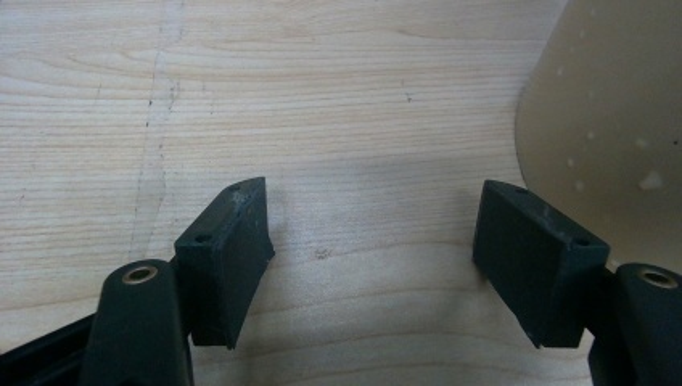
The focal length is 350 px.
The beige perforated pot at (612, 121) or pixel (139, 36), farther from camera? pixel (139, 36)
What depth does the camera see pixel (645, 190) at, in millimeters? roughly 93 millimeters
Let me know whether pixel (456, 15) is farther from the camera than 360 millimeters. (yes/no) no
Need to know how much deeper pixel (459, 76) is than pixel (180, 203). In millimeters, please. roughly 26 millimeters
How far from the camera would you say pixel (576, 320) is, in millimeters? roughly 72 millimeters
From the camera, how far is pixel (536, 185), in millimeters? roughly 133 millimeters
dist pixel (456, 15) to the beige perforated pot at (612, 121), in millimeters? roughly 95 millimeters
